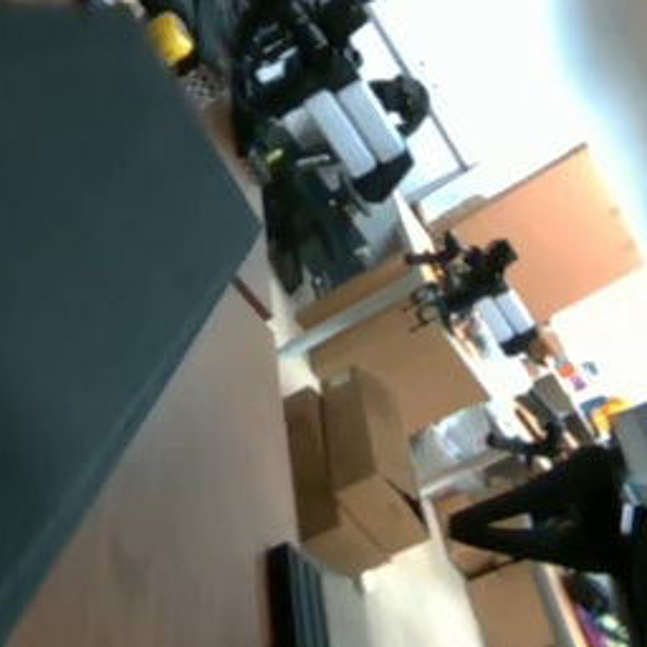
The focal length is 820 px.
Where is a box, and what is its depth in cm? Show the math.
Location: (372, 466)
Edge pixels: (348, 374), (389, 554)
Apparent size = √((389 - 348)² + (554 - 374)²) = 185 px
Physical size ≈ 65.3 cm
Depth = focal length · physical size / apparent size = 820 · 65.3 / 185 = 289.4 cm
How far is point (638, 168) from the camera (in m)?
3.964
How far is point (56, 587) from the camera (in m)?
0.469
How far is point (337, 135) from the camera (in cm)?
152.5
